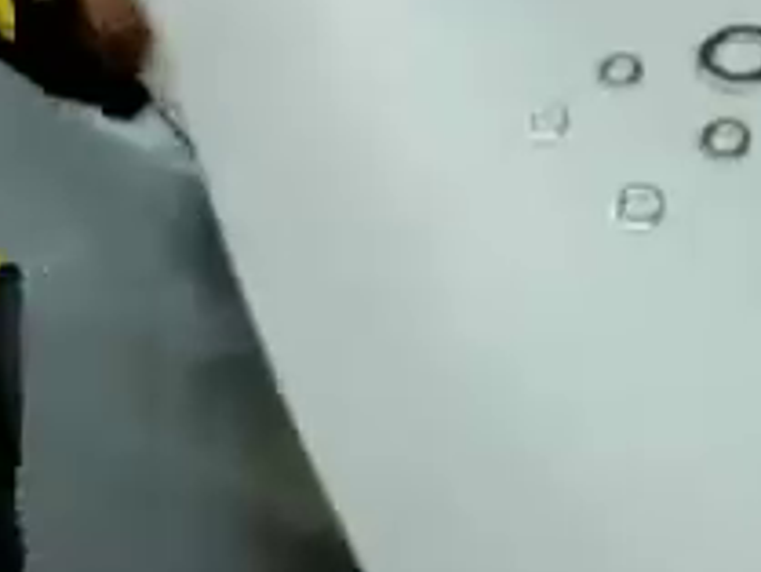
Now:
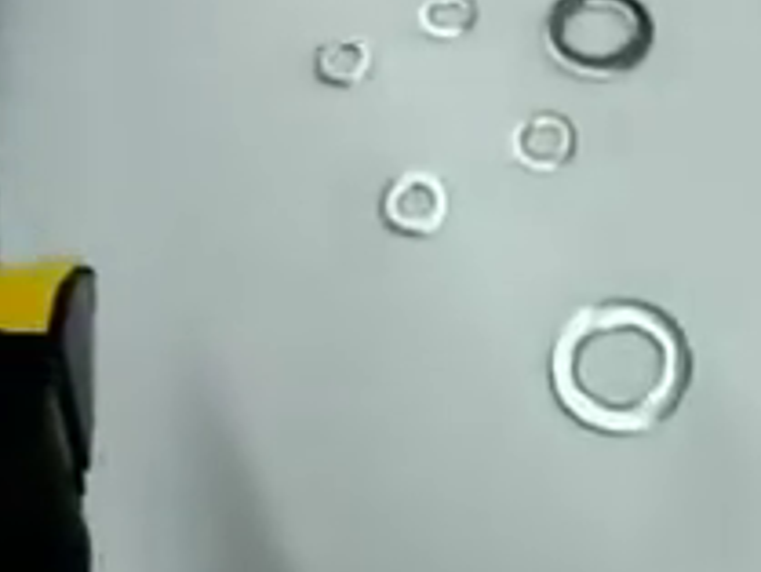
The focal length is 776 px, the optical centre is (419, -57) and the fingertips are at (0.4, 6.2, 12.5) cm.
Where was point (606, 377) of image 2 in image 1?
out of view
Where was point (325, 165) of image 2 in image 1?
[553, 200]
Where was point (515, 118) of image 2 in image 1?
[695, 130]
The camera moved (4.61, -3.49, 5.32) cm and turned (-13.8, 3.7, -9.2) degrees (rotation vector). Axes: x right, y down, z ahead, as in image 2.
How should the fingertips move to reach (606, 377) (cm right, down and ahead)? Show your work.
Same point in image 1: out of view, so can't triangulate
Depth ≈ 16.3 cm
Right of the camera ≈ 4.5 cm
Down from the camera ≈ 10.5 cm
From the fingertips = (right, down, depth) - fingertips = (4.5, 10.5, 16.3) - (0.4, 6.2, 12.5) = (4.1, 4.3, 3.8) cm
Would the fingertips close on that exact spot? no
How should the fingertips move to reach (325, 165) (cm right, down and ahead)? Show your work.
Same point in image 1: (553, 200)
Lens distortion: small
Without the rotation = (553, 200) rotated by (13.8, -3.7, 9.2) degrees = (471, 17)
Parallax in y = 17 - 165 = -148 px
Pixels from centre = 17 - (-57) = 74 px
Depth = (focal length × move down - pixels from centre × move ahead) / parallax = (776 × (-3.49) - 74 × 5.32) / (-148) = (-2708.24 - 393.68) / (-148) = -3101.92 / (-148) = 21.0 cm
Right of the camera ≈ -2.6 cm
Down from the camera ≈ 6.2 cm
From the fingertips = (right, down, depth) - fingertips = (-2.6, 6.2, 21.0) - (0.4, 6.2, 12.5) = (-3.0, 0.0, 8.5) cm
Would the fingertips close on that exact spot? no
